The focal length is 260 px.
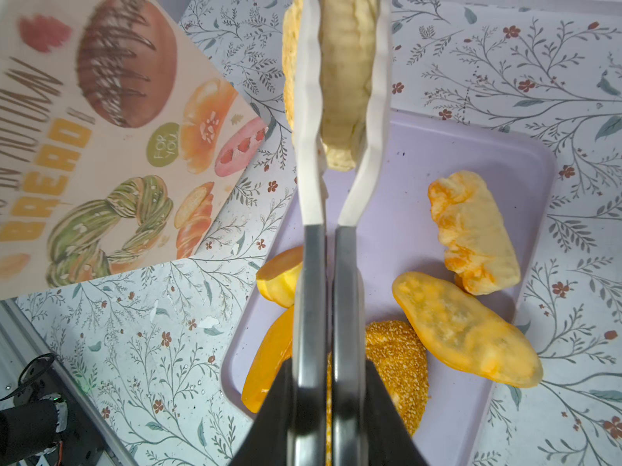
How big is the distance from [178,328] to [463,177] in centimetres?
39.7

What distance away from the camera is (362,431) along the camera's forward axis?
0.208ft

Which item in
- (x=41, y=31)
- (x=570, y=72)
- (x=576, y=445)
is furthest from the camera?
(x=570, y=72)

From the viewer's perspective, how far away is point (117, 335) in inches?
16.47

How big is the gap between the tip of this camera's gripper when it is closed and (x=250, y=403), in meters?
0.23

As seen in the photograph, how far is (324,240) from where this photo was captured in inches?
3.24

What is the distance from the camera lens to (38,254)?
210 millimetres

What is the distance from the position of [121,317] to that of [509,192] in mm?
550

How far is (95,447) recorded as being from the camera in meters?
0.37

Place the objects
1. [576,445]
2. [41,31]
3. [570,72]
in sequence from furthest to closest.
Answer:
1. [570,72]
2. [576,445]
3. [41,31]

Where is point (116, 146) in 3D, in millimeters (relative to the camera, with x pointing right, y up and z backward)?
(-149, 63, -211)

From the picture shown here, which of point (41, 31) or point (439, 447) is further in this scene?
point (439, 447)

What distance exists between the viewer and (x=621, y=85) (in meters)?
0.25

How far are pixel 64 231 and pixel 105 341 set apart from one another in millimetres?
287

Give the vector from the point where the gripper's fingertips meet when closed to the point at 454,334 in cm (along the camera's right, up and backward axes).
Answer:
(12.0, -3.5, -12.7)

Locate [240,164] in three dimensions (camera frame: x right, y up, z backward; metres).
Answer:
(-0.093, 0.087, -0.360)

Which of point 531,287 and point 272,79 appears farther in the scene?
point 272,79

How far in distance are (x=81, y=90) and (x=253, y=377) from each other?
0.878 ft

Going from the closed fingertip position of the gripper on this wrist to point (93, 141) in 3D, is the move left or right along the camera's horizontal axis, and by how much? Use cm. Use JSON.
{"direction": "left", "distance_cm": 16.1}

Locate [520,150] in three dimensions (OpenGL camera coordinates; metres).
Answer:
(0.229, 0.085, -0.266)

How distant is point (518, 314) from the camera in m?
0.24

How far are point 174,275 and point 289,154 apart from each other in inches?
9.38

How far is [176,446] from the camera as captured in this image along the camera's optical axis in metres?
0.34

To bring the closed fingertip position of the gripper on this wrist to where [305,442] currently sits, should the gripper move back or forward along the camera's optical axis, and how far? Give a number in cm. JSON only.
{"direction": "back", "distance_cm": 3.3}

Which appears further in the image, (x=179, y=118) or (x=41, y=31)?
(x=179, y=118)

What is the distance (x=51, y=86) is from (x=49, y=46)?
0.82 inches

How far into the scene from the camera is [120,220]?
0.826 feet
